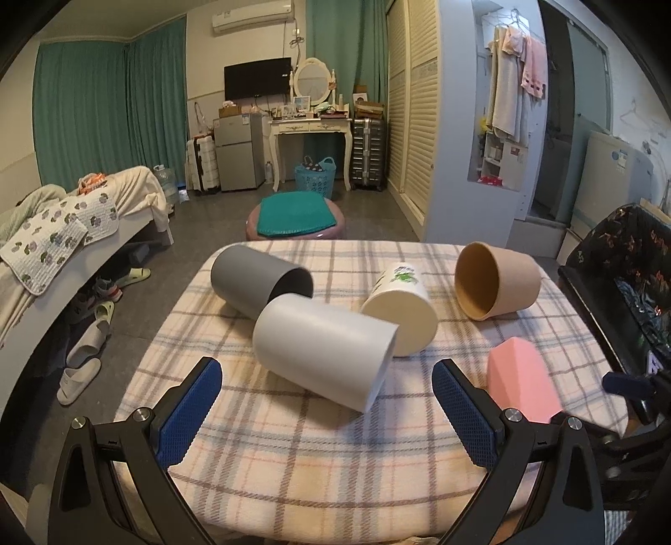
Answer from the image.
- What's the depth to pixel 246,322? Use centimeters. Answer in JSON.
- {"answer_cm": 27.2}
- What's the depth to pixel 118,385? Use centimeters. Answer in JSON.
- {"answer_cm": 68.8}
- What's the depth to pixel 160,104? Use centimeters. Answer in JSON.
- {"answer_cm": 208.4}
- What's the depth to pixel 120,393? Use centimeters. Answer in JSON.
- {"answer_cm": 66.4}
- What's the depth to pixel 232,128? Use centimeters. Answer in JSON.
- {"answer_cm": 203.4}
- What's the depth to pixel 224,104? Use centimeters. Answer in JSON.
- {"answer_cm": 194.1}
